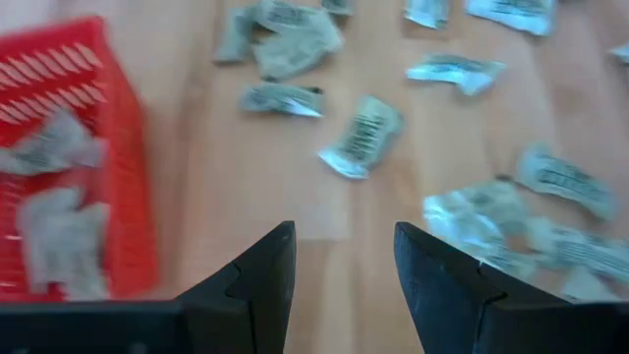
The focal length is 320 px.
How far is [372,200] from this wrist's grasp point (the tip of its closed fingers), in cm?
8.0

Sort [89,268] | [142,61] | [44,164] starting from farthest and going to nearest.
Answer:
[142,61]
[44,164]
[89,268]

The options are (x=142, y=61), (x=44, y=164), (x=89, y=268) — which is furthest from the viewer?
(x=142, y=61)

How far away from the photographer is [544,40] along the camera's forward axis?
0.725 ft

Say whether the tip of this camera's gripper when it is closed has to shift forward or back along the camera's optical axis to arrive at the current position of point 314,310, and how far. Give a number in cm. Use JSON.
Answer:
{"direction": "forward", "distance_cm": 5.7}

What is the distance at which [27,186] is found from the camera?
7.49 inches

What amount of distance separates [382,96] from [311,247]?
0.354 ft

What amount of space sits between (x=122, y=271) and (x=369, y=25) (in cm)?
21.5

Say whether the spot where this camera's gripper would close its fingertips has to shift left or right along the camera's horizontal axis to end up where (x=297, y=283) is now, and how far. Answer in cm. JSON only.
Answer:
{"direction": "left", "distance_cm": 2.1}

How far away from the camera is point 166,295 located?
0.560 ft

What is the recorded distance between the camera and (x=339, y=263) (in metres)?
0.174

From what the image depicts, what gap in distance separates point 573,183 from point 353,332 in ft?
0.482

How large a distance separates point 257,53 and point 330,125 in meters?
0.075

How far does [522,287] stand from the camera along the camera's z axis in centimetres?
6.3

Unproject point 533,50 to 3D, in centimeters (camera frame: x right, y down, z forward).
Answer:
(15.0, -9.0, 21.8)

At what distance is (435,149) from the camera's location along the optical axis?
7.68 inches

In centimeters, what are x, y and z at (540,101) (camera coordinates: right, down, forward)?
(14.5, -5.1, 20.5)

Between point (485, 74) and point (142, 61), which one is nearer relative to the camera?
point (485, 74)

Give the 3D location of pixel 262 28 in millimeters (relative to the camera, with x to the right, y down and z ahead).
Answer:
(-39, -110, 229)

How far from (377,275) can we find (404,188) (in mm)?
53

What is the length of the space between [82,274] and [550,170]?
0.852ft

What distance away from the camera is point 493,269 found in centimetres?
7.1

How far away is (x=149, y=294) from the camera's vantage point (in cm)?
17.1

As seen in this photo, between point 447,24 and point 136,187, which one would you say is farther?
point 447,24

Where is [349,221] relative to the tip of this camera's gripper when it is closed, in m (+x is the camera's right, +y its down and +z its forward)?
(0.008, 0.005, 0.072)

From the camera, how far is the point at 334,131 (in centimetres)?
20.2
